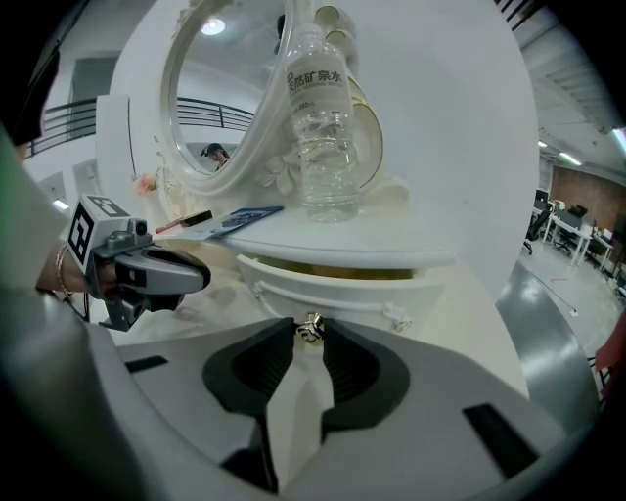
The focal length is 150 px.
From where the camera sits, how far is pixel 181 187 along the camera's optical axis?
340 millimetres

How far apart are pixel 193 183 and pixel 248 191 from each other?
0.194 m

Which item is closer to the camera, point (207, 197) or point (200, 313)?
point (200, 313)

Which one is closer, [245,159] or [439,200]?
[439,200]

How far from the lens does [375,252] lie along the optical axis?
0.287 feet

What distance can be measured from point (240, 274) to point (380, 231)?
241 millimetres

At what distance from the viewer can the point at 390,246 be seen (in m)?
0.091

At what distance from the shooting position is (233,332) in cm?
7.2

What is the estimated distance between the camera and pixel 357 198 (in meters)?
0.157

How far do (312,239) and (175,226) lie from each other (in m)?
0.462

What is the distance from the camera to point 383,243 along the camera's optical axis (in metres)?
0.096

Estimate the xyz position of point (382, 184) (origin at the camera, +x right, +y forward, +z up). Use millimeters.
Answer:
(94, 176, 84)

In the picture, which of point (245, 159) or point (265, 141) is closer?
point (265, 141)

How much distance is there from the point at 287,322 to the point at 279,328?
11mm

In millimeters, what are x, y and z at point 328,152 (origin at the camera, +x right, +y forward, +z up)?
(15, 122, 89)

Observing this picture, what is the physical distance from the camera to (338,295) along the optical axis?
10.2 cm

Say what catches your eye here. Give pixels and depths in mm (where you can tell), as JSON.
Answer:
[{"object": "oval mirror", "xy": [210, 89]}, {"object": "drawer", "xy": [391, 295], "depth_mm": 97}]

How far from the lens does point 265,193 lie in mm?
258
